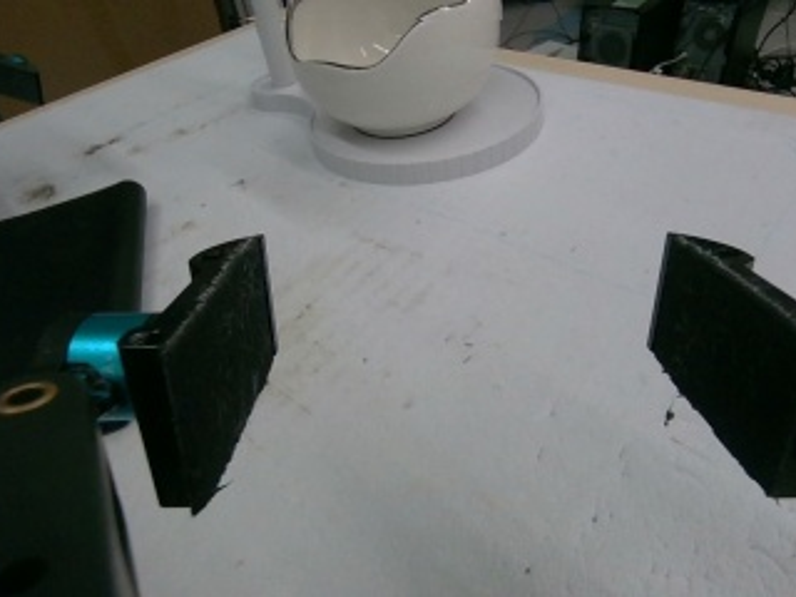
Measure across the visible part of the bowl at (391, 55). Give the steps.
Actual span ≈ 11.7 cm
Opposite edges: (294, 68), (488, 68)
Span in the image = 488 - 294 = 194 px
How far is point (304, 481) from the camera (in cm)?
19.6
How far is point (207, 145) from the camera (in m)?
0.415
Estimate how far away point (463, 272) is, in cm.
26.8
